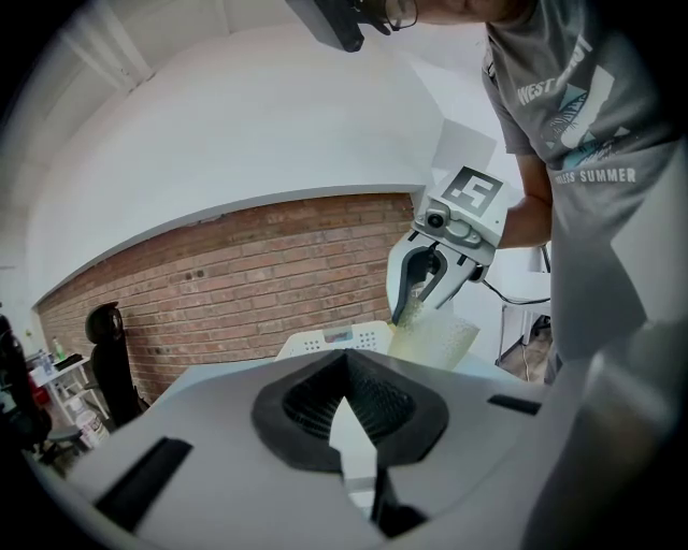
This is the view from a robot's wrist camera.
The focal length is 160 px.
From where the picture was taken, the brick wall at (248, 280) is about 0.65 m away.
The distance between the camera and the cup at (436, 337) comes out to 0.14 m.
In this image, the depth of the basket at (321, 342) is roughly 0.42 m.
Relative to the camera, pixel (457, 162) sits at a depth of 0.57 m.
The additional distance from the camera to pixel (284, 297), beyond pixel (305, 157), is 0.16 m.
In camera coordinates, pixel (373, 272) has a depth of 0.75 m.
From the lens, pixel (476, 345) is about 0.67 m away.
The basket at (321, 342) and the brick wall at (248, 280) are 0.45 m apart.
